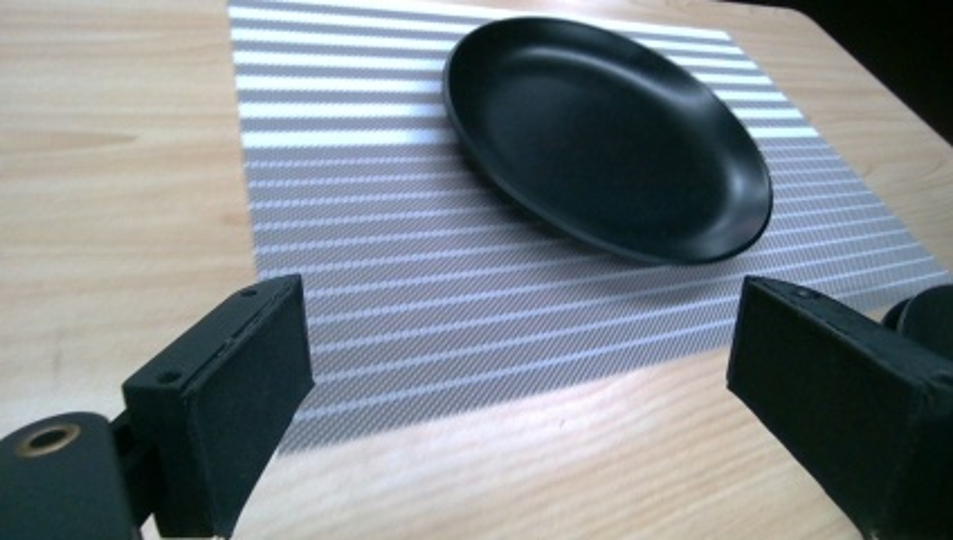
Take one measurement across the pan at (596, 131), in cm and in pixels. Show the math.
True span ~ 20.6 cm
Edges: (447, 60), (767, 220)
Apparent span = sqrt((767 - 447)**2 + (220 - 60)**2) = 358 px
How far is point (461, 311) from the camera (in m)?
0.223
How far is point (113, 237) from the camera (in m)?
0.197
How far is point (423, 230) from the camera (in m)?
0.242
